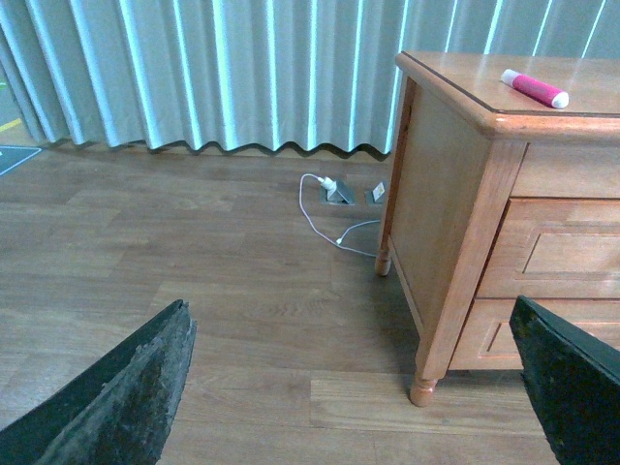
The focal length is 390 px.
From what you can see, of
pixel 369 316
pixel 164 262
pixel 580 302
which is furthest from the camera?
pixel 164 262

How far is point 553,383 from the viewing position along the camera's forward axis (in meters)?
0.083

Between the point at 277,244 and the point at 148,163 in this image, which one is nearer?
the point at 277,244

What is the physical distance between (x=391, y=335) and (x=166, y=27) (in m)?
1.254

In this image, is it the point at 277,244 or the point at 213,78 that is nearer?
the point at 277,244

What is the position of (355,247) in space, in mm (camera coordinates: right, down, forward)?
(126, 26, 1078)

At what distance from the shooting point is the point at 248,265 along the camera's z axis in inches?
39.24

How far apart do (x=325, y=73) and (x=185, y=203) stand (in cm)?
70.7

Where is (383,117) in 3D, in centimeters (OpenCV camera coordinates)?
(28.8, -47.2, 151.4)

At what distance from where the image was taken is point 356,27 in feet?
4.284

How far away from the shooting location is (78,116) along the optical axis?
4.951ft

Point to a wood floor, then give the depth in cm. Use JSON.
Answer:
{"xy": [195, 252], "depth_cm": 103.6}

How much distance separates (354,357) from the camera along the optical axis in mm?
759

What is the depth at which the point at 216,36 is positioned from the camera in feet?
4.315

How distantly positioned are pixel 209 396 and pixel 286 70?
46.07 inches

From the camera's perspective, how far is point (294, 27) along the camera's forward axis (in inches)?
53.01

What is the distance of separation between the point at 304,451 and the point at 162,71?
135.8 cm

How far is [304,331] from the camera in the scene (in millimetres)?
816
